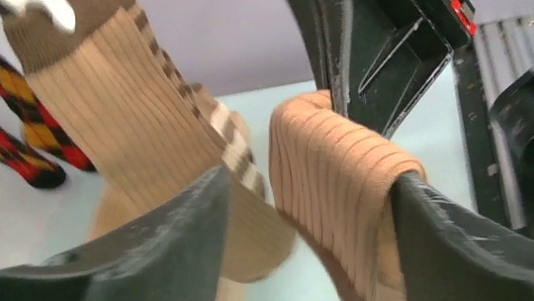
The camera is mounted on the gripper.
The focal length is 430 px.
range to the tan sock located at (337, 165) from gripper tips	1.0 cm
